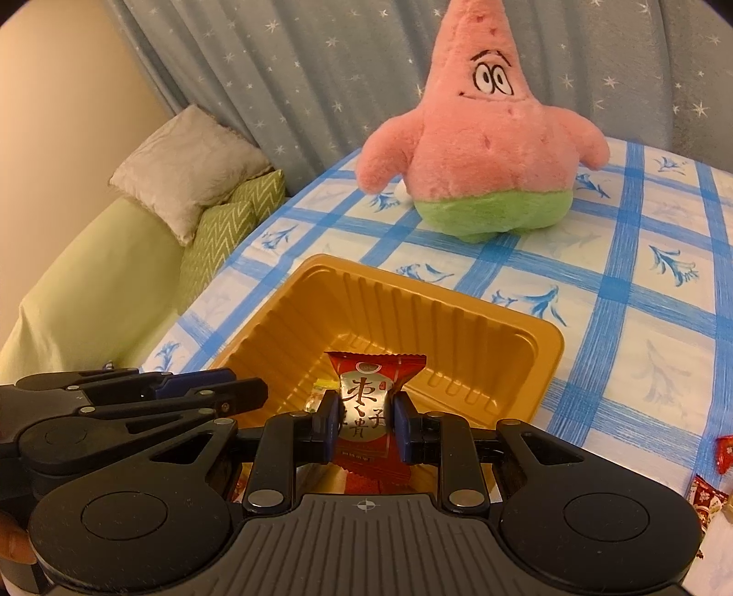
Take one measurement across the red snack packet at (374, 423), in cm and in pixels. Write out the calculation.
True size ≈ 5.4 cm
Edges: (372, 478), (377, 355)
Size in pixels = √((377 − 372)² + (478 − 355)²) = 123 px
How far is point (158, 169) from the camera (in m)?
0.882
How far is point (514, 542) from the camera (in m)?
0.044
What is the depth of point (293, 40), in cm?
58.5
